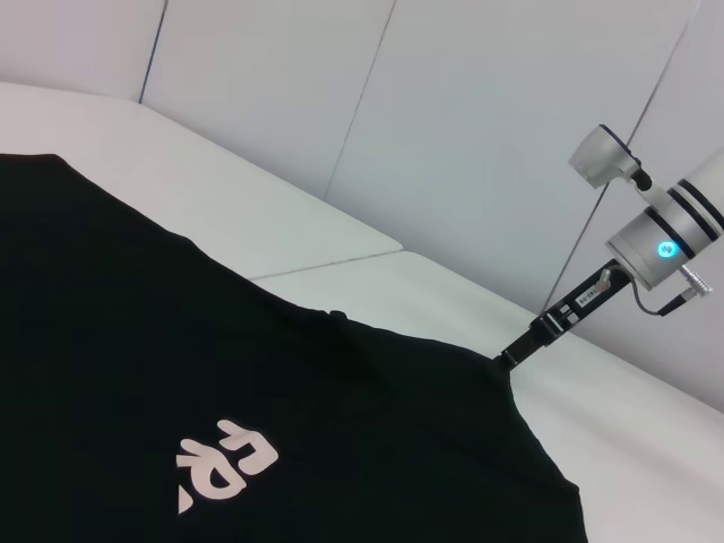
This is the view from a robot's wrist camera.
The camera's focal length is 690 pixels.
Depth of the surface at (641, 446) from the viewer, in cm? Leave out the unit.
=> 64.9
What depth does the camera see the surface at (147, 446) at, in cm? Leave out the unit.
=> 39.0
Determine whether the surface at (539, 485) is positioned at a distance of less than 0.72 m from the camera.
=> yes
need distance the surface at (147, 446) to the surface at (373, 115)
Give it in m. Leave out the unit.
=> 0.710
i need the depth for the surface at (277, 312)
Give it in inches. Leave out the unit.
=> 24.0
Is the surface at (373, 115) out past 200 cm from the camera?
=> no
